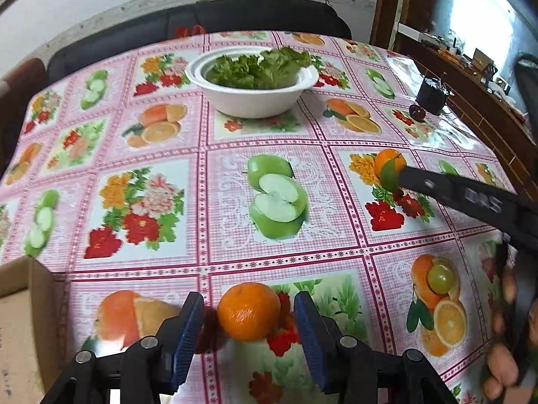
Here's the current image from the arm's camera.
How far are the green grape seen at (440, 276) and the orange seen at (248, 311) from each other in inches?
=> 6.0
